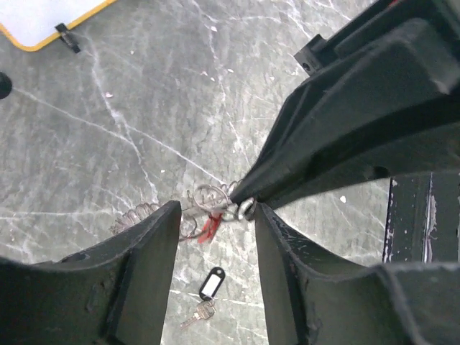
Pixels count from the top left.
Find the distance between the key at (x=205, y=312) and the camera. No need to be exact.
15 inches
Say whether the key at (x=205, y=312) is left of the gripper.
yes
